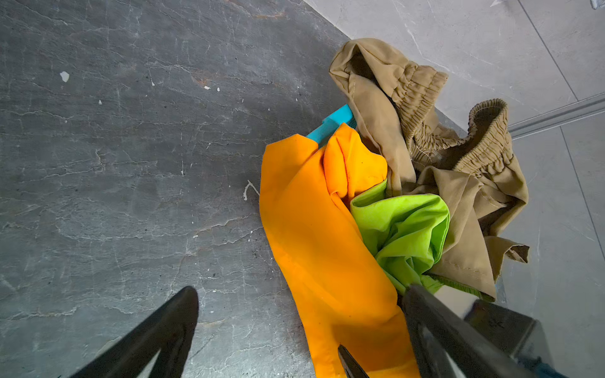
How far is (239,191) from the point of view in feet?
0.880

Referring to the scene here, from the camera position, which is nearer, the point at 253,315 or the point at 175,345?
the point at 175,345

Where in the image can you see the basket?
(334, 126)

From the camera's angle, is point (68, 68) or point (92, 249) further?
point (68, 68)

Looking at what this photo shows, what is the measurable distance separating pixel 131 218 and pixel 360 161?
227mm

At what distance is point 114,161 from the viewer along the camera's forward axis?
211 mm

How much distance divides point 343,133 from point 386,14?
41.1cm

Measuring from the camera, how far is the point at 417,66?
8.67 inches

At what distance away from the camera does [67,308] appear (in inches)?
6.84

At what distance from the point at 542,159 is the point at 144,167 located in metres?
0.967

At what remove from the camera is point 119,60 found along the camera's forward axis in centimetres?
23.3

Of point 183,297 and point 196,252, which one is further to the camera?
point 196,252

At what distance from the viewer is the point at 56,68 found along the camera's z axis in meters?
0.204

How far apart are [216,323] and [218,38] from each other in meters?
0.341

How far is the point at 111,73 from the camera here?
227mm

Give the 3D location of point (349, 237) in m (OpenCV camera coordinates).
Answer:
(0.038, 0.042, 0.168)

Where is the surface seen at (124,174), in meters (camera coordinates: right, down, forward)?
(-0.179, -0.006, 0.213)

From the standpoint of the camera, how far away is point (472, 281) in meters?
0.193
